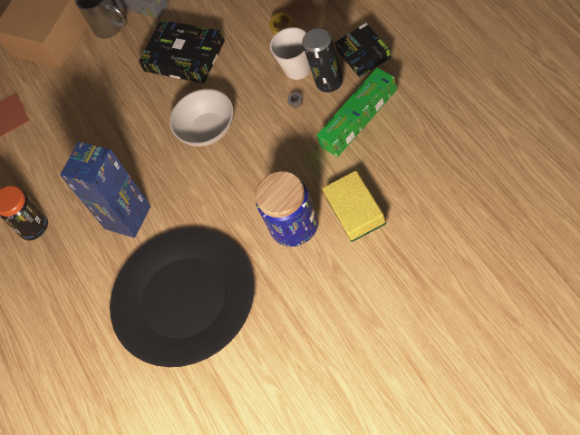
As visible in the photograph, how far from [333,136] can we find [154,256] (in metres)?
0.386

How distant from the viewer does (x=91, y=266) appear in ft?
5.844

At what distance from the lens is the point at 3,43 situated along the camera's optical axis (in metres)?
2.034

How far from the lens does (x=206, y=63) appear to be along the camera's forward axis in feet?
6.275

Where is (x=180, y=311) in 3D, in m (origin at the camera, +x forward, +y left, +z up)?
(1.694, 0.189, -0.162)

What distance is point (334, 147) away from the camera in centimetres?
174.8

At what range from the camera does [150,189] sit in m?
1.833

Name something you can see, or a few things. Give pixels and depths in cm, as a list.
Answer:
- plate (181,297): 170.6 cm

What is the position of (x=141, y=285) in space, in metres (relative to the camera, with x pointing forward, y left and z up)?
(1.733, 0.262, -0.119)

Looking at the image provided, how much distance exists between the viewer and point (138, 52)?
2.001 metres

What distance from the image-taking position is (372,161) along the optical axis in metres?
1.757

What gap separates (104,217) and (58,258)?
5.20 inches

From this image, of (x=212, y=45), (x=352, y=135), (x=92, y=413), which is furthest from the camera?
(x=212, y=45)

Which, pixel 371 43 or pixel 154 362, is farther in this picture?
pixel 371 43

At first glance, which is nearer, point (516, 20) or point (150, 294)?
point (150, 294)

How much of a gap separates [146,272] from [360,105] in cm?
48.7

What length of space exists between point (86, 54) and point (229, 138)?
402 millimetres

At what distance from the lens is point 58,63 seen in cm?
201.2
